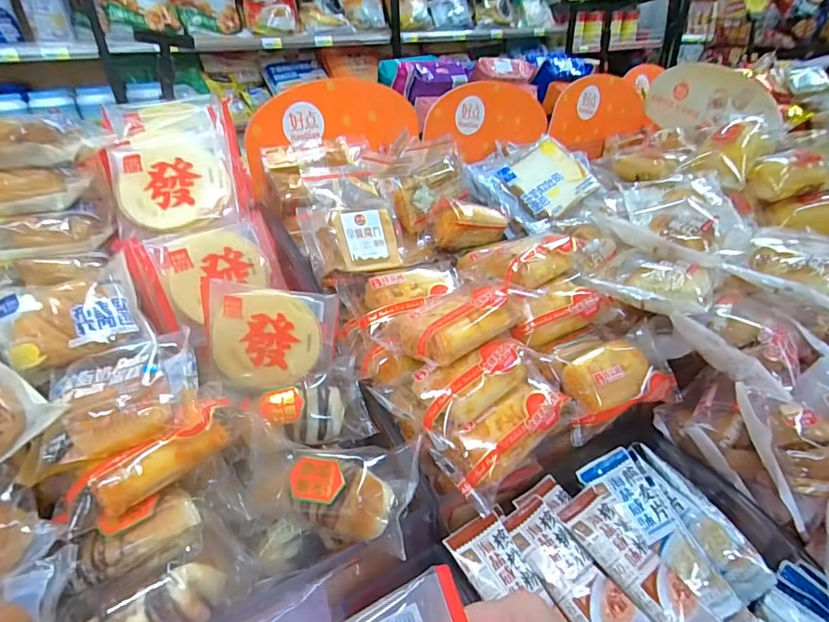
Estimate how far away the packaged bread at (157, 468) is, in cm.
38.5
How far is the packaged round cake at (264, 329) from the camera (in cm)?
49.4
